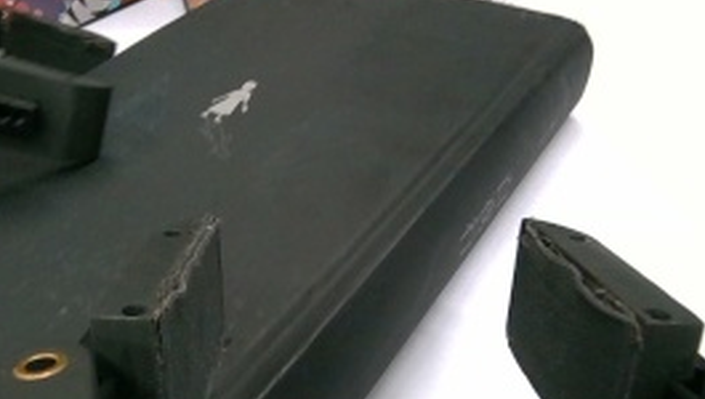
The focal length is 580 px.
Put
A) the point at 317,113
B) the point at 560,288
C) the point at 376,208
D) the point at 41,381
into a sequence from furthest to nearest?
the point at 317,113, the point at 376,208, the point at 560,288, the point at 41,381

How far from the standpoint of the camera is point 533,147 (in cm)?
20.1

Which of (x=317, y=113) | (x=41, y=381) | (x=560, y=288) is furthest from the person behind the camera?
(x=317, y=113)

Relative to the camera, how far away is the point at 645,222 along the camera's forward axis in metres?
0.193

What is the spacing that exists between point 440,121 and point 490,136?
16mm

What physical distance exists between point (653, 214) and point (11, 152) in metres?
0.206

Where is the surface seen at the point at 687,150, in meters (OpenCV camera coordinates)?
(0.122, -0.018, 0.219)

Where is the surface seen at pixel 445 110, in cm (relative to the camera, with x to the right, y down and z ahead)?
(2.8, -2.7, 18.2)

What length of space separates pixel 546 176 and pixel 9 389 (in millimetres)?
190

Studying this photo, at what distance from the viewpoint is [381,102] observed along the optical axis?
18.6 cm

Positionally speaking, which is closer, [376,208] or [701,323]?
[701,323]

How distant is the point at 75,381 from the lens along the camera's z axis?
60 millimetres

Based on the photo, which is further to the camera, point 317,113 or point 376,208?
point 317,113

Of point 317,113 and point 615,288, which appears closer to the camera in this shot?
point 615,288

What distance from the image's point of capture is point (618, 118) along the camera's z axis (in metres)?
0.237

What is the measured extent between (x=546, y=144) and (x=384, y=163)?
0.264 ft

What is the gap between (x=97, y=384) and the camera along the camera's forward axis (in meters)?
0.065

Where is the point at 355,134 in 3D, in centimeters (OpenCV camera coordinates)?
(0.1, -1.9, 17.4)

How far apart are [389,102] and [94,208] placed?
0.094 metres

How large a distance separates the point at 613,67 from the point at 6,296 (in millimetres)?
251

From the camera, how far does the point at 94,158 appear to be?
0.174 meters

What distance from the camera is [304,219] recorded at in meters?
0.141

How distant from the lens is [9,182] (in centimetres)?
16.9
